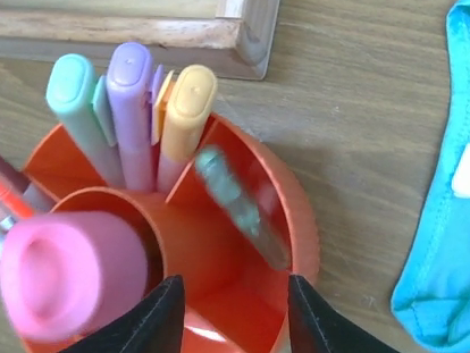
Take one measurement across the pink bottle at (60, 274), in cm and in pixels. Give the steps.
Physical span ~ 4.7 cm
Opposite edges: (0, 293), (143, 249)
Span in pixels = sqrt((143 - 0)**2 + (293 - 249)**2) = 150 px
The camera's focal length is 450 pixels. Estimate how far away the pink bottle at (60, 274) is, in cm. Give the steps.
Distance from the camera = focal length * physical span / span in pixels = 450 * 4.7 / 150 = 14.1 cm
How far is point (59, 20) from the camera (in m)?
0.258
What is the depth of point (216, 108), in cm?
28.6
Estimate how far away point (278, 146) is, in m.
0.274
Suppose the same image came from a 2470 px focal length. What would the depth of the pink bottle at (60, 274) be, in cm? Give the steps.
Distance from the camera = focal length * physical span / span in pixels = 2470 * 4.7 / 150 = 77.4 cm
